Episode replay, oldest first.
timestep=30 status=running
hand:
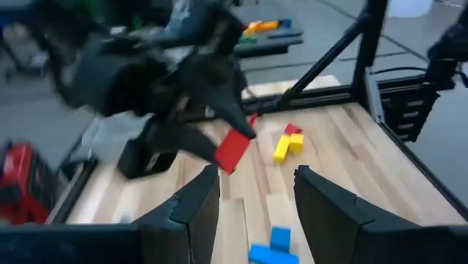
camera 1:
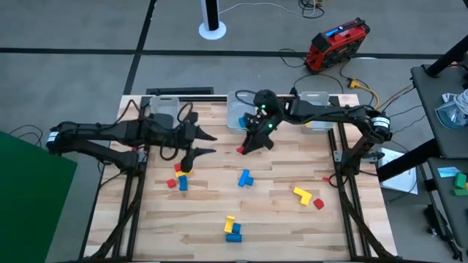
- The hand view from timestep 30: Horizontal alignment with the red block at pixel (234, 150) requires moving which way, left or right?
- left
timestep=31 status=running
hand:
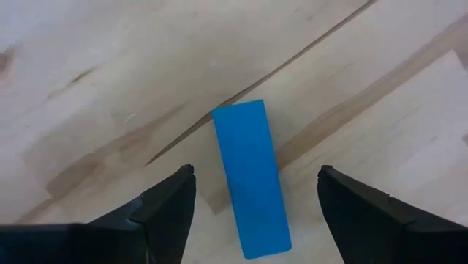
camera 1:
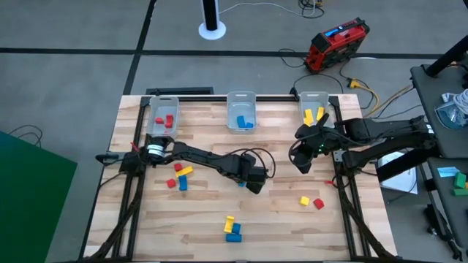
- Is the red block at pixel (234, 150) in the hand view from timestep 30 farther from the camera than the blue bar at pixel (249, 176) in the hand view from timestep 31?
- yes
